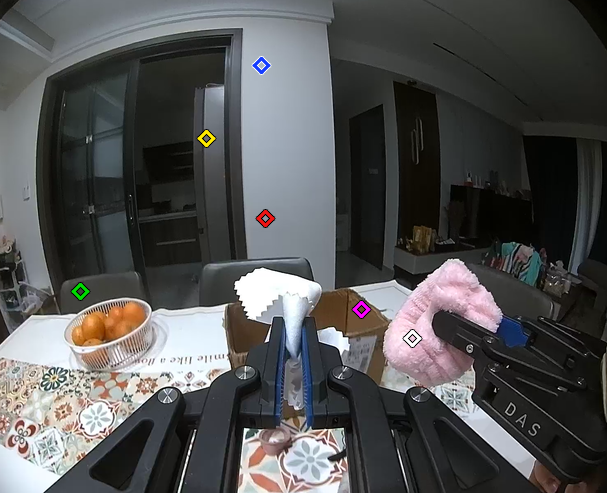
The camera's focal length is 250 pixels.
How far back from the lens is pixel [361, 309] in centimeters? 42
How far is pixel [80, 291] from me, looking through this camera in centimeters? 59
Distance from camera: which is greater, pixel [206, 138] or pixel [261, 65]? pixel [206, 138]
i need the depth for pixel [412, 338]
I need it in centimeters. 15
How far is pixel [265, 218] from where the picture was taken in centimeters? 151
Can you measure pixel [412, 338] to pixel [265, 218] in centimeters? 141
